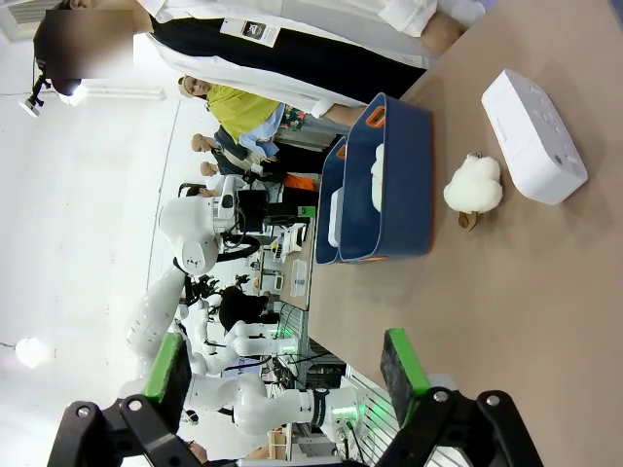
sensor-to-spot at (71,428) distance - 2.7 in
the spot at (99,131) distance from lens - 167.0 in
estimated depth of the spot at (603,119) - 9.3 in
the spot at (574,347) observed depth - 10.0 in
